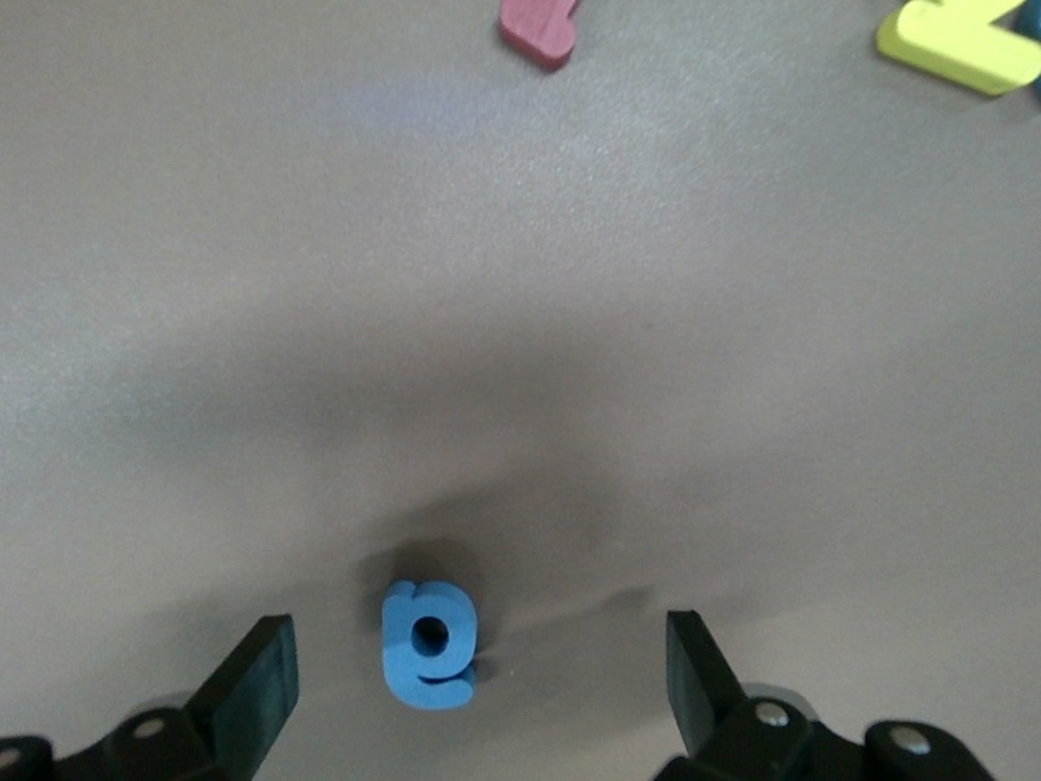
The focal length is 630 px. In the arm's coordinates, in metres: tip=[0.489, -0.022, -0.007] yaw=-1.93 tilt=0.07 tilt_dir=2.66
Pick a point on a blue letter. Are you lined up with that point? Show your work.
Blue letter: pixel (428, 617)
Going straight down, the gripper lands at: (482, 622)
Offset right in the picture ≈ -0.014 m
Offset up in the picture ≈ 0.000 m
Picture right, in the arm's axes = (cos(yaw), sin(yaw)) = (cos(-1.93), sin(-1.93)) = (-0.352, -0.936)
Picture up, in the arm's axes = (-sin(yaw), cos(yaw)) = (0.936, -0.352)
Move = offset right · picture right + offset up · picture up = -0.014 · (-0.352, -0.936) + 0.000 · (0.936, -0.352) = (0.005, 0.013) m
Target = tip + move = (0.489, -0.022) + (0.005, 0.013) = (0.494, -0.009) m
Distance to move = √(0.005² + 0.013²) = 0.014 m
Lined up (within 0.02 m)? 0.014 < 0.02, so yes
